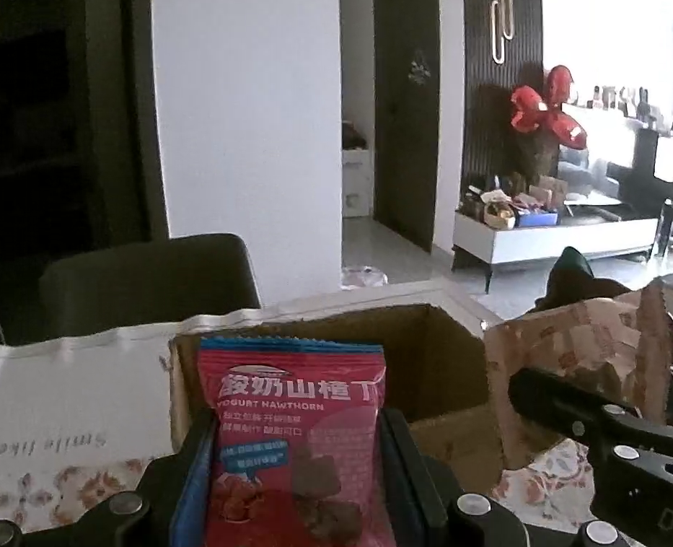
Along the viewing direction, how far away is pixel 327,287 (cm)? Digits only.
166.4
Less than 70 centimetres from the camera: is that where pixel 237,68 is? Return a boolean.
false
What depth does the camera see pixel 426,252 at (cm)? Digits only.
309.9
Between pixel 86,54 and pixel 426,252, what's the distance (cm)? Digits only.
247.5
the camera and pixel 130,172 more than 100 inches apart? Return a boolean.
false
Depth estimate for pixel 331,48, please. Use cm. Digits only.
133.7
